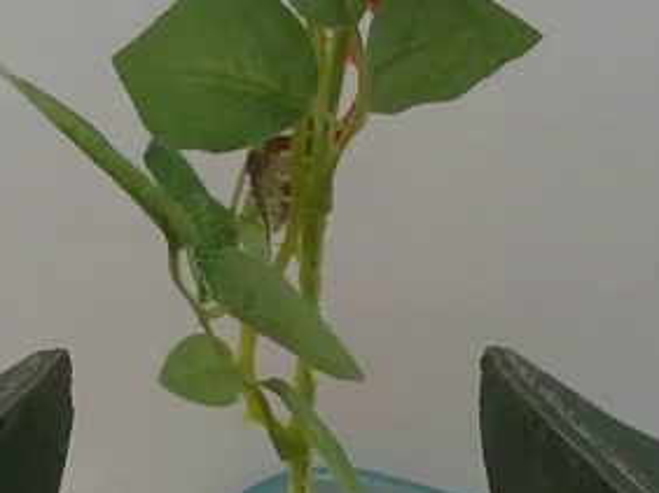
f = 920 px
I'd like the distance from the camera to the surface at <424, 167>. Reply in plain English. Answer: From where the picture was taken, the surface at <424, 167> is about 59.0 centimeters away.
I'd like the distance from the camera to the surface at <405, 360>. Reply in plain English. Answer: From where the picture was taken, the surface at <405, 360> is about 63.7 centimeters away.
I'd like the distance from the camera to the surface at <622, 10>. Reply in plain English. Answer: From where the picture was taken, the surface at <622, 10> is about 55.5 centimeters away.
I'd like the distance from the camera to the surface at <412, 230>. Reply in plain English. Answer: From where the picture was taken, the surface at <412, 230> is about 60.5 centimeters away.
